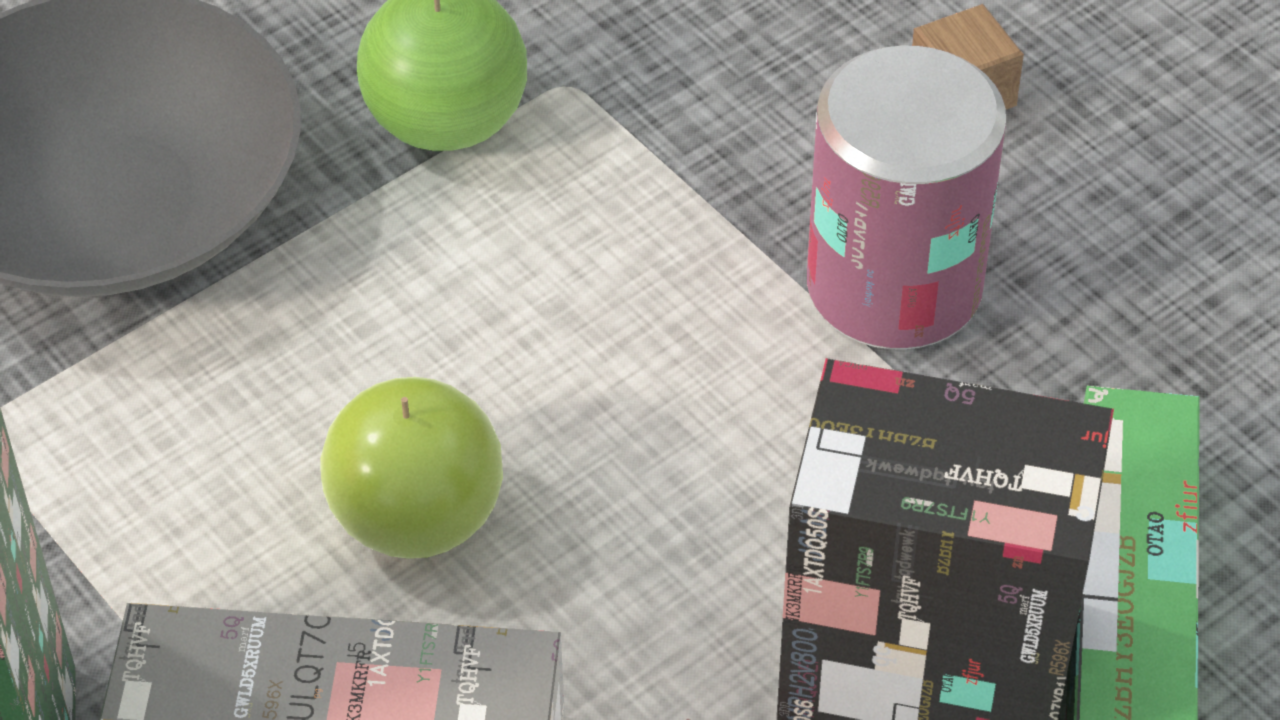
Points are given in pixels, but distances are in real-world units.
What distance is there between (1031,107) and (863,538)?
377mm

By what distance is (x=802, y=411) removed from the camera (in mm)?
1173

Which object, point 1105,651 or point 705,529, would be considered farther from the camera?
point 705,529

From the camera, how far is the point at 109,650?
1.103 m

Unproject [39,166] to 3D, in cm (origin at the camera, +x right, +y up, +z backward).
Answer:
(-26.1, 8.4, -125.4)

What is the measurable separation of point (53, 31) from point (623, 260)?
0.897 feet

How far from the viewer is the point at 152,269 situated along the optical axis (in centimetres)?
116.3

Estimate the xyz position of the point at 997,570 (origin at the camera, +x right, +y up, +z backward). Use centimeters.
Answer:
(11.9, -7.0, -95.6)

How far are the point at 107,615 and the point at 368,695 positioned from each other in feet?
0.474

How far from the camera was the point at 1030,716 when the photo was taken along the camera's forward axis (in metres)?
1.019

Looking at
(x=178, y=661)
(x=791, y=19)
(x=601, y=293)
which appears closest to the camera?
(x=178, y=661)

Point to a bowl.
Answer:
[133, 140]

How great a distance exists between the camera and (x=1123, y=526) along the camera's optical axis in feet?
3.584

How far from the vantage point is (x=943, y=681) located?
1.015 m

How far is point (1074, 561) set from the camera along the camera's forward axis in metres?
0.943

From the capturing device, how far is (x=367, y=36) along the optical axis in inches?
48.58

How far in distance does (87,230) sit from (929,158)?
1.208ft

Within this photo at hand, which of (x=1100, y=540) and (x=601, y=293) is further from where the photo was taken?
(x=601, y=293)
